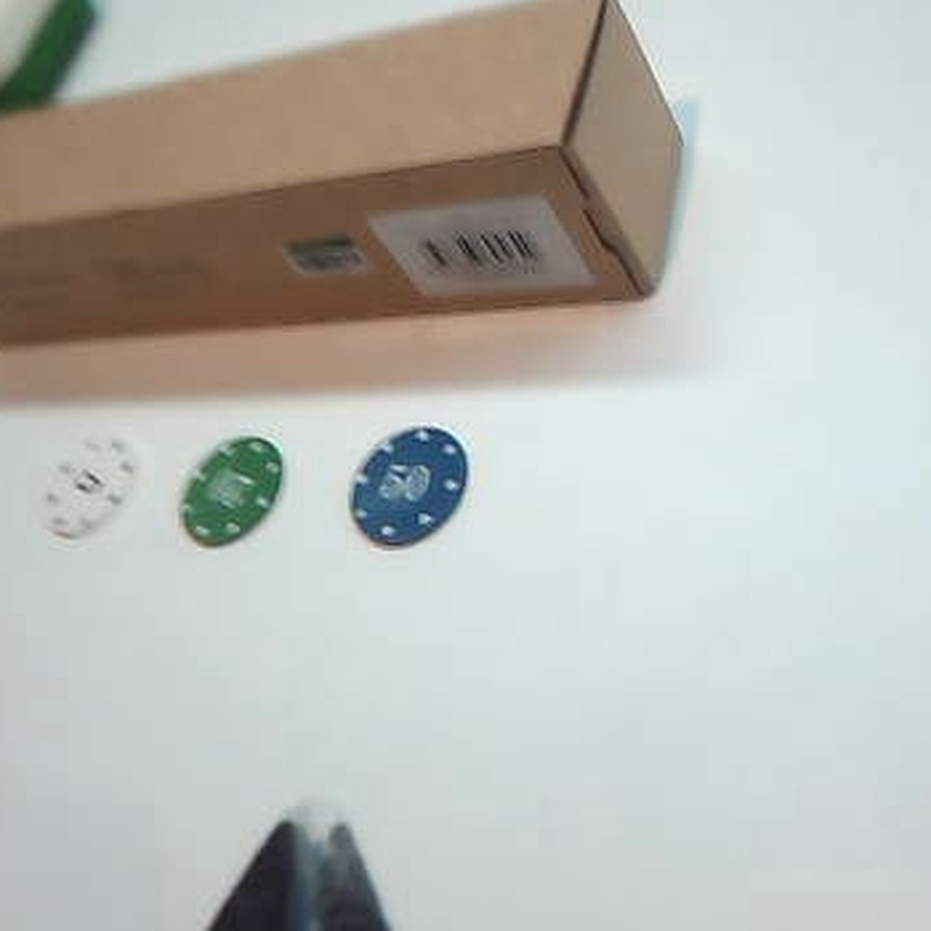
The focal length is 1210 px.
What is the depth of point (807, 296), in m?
0.330
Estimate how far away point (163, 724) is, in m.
0.350
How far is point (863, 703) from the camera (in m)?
0.261
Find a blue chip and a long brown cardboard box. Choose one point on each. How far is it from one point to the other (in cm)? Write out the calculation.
Blue chip: pixel (405, 490), depth ~ 35.6 cm
Long brown cardboard box: pixel (477, 160), depth ~ 32.7 cm
Offset in the image plane ~ 9.5 cm
Depth offset = 35.6 - 32.7 = 2.9 cm
Total distance = sqrt(offset in the image plane**2 + depth offset**2) = sqrt(9.5**2 + 2.9**2) = 9.9 cm
